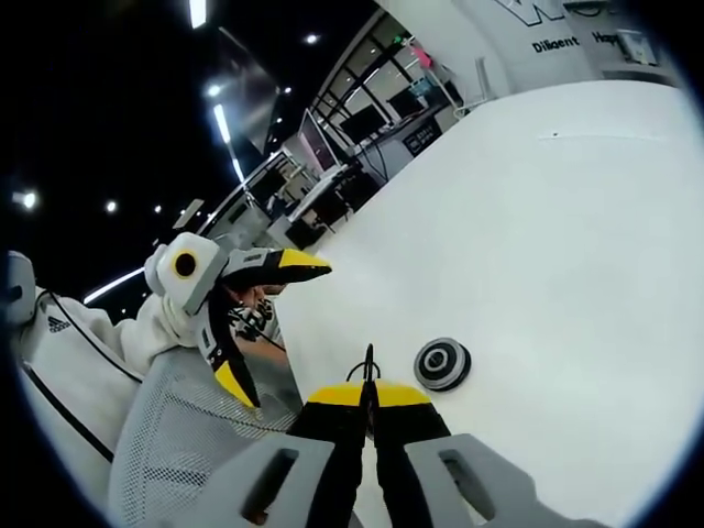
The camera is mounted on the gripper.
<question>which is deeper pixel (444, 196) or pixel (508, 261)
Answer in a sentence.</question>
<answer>In terms of distance to the camera, between pixel (444, 196) and pixel (508, 261) the larger belongs to pixel (444, 196).</answer>
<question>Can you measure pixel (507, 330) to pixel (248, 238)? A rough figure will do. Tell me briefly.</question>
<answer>distance from pixel (507, 330) to pixel (248, 238) is roughly 5312 millimeters</answer>
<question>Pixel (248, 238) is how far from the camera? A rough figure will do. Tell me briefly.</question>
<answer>In camera coordinates, pixel (248, 238) has a depth of 4694 millimeters.</answer>
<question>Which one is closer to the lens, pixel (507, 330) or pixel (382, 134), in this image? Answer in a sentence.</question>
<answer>Of pixel (507, 330) and pixel (382, 134), the camera is closer to pixel (507, 330).</answer>
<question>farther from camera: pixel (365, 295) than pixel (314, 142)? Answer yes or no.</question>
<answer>No</answer>
